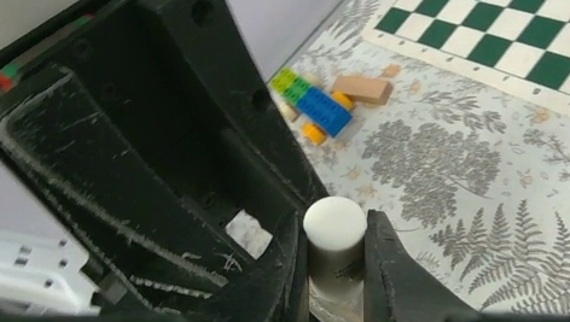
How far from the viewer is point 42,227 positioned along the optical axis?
0.752 meters

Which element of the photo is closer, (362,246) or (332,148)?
(362,246)

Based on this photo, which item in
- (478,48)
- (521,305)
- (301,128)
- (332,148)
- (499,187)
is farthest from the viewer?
(301,128)

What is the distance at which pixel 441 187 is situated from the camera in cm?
47.9

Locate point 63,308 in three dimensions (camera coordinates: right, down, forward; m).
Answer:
(-0.174, 0.116, 0.432)

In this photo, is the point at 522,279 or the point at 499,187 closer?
the point at 522,279

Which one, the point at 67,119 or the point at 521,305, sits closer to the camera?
the point at 67,119

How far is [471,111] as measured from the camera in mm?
501

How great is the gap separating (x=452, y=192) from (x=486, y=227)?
4.9 centimetres

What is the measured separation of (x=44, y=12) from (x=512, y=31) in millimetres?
486

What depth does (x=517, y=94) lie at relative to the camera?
1.570ft

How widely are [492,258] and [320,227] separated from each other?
0.342 metres

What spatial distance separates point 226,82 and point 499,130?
384mm

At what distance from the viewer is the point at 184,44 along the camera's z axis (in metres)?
0.148

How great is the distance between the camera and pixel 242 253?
6.02 inches

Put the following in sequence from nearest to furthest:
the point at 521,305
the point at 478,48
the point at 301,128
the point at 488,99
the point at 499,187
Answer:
the point at 521,305, the point at 499,187, the point at 488,99, the point at 478,48, the point at 301,128

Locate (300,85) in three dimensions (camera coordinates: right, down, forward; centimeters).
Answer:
(1.9, -8.7, 60.0)

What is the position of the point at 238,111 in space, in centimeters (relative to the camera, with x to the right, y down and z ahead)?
(-1.3, -1.5, 15.9)

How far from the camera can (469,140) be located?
48.6cm

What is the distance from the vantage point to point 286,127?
0.167 meters

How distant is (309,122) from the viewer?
1.947 ft

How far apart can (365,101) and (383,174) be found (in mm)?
104

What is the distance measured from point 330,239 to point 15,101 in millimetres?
79
